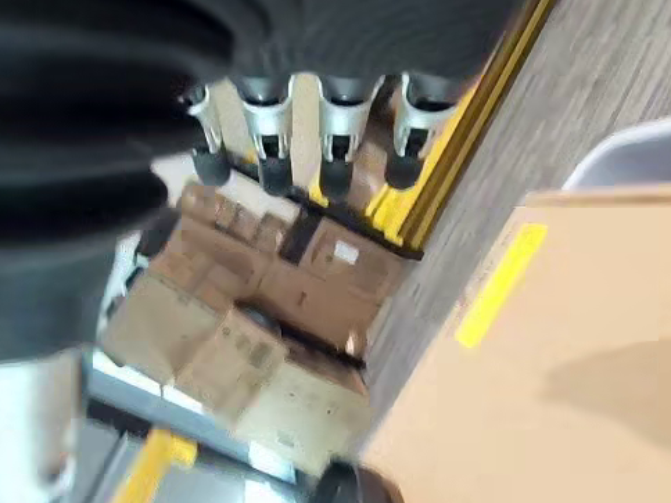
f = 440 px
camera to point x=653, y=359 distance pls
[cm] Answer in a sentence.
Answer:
Measured from the camera, point x=653, y=359 is 23.2 cm away.
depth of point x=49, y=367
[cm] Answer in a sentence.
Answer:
The picture puts point x=49, y=367 at a depth of 12.0 cm.
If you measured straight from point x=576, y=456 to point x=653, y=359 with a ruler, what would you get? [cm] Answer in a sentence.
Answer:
Between point x=576, y=456 and point x=653, y=359, the distance is 6.1 cm.
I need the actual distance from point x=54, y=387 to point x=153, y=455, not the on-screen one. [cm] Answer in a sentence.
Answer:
The estimated distance from point x=153, y=455 to point x=54, y=387 is 63.7 cm.
